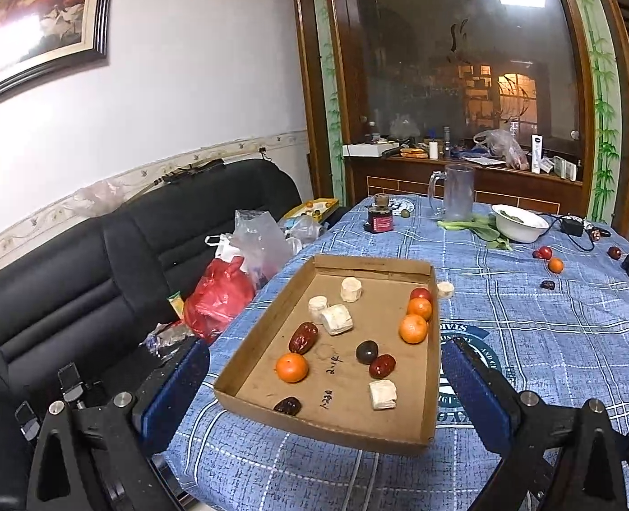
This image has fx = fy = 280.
Depth reading at the dark plum located at (366,352)?
0.29m
how far apart the red bag located at (219,296) and pixel (358,87)
1.32m
I'd like to know the distance between the shallow cardboard tray located at (433,350) and pixel (371,376).
0.08m
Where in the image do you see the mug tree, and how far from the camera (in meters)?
not in view
